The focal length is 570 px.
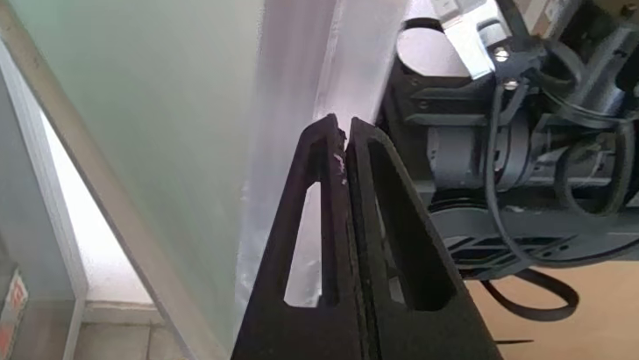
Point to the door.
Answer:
(308, 14)

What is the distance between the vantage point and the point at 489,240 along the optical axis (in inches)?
13.42

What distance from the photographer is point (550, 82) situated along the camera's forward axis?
0.269 metres

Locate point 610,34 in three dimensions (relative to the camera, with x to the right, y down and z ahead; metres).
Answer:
(0.127, -0.064, 0.252)

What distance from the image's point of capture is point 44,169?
2.691 ft

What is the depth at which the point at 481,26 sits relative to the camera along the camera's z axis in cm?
24.9

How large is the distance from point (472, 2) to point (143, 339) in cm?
130.0

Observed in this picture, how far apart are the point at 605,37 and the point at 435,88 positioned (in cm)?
7.9

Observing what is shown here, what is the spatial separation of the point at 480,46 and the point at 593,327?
1.193m

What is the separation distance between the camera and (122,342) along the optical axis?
1.341 meters

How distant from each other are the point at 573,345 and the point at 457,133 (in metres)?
1.203

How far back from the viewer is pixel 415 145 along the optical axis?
11.18 inches

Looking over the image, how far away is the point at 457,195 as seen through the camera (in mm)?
311

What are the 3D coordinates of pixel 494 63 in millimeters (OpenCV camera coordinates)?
(79, -53, 260)

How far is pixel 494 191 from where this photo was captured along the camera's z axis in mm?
303
